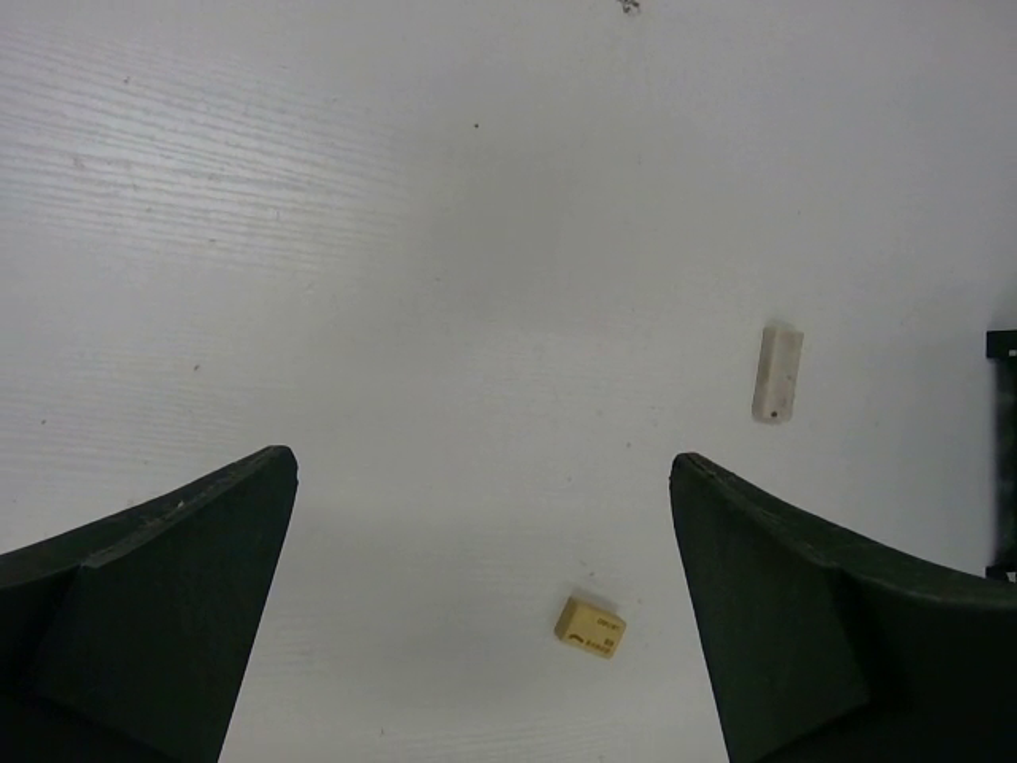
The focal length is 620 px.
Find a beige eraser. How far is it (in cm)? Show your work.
Location: (590, 625)
Edges: (561, 613), (621, 643)
Apparent span = sqrt((621 - 561)**2 + (643 - 613)**2) = 67 px
Physical span ~ 3.7 cm
Distance = focal length * physical span / apparent span = 620 * 3.7 / 67 = 34.2 cm
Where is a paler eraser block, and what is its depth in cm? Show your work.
Location: (777, 375)
Edges: (770, 423), (784, 323)
Apparent span = sqrt((784 - 770)**2 + (423 - 323)**2) = 101 px
Physical span ~ 5.8 cm
Distance = focal length * physical span / apparent span = 620 * 5.8 / 101 = 35.6 cm
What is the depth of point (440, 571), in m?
0.311
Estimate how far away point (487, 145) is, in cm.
31.0
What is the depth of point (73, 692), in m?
0.074
